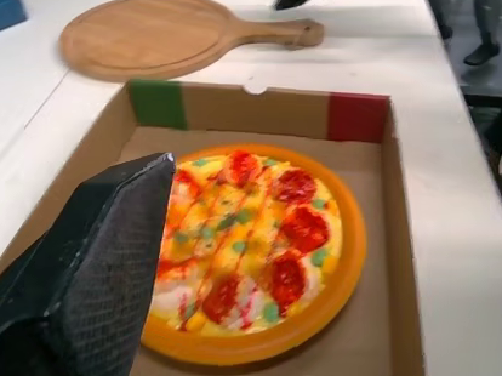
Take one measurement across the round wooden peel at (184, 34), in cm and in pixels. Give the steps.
True size ≈ 28.6 cm
Edge pixels: (59, 41), (322, 27)
Size in the image = sqrt((322 - 59)^2 + (41 - 27)^2) = 263 px
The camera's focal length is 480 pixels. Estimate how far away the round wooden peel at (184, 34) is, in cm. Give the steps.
Depth = focal length * true size / size in the image = 480 * 28.6 / 263 = 52.2 cm
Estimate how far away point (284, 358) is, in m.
0.256
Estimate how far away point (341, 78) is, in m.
0.477
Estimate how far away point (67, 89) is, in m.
0.458
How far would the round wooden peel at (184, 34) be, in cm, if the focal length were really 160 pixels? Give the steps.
Depth = focal length * true size / size in the image = 160 * 28.6 / 263 = 17.4 cm
